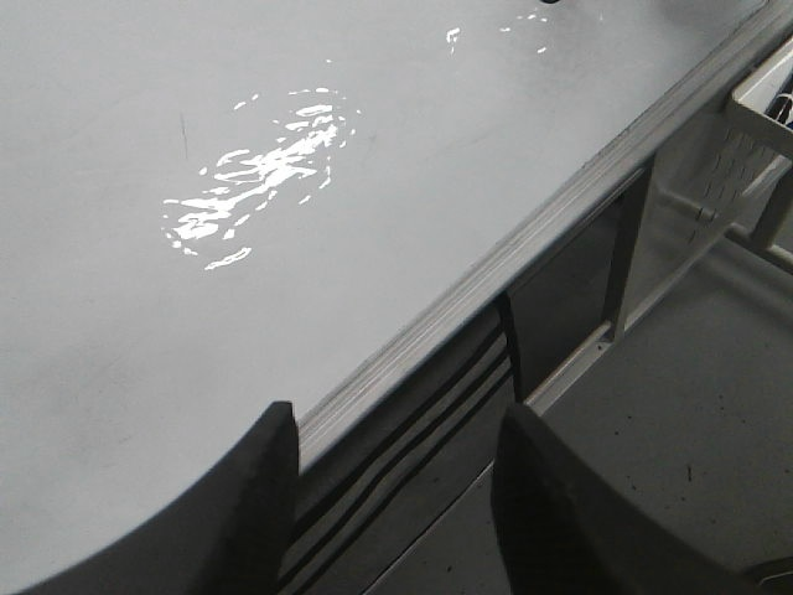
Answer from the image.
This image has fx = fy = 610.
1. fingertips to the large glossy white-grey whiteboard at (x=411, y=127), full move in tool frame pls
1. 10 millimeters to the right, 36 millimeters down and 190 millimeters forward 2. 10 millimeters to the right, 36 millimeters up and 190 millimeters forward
2. 10 millimeters to the right, 36 millimeters up and 190 millimeters forward
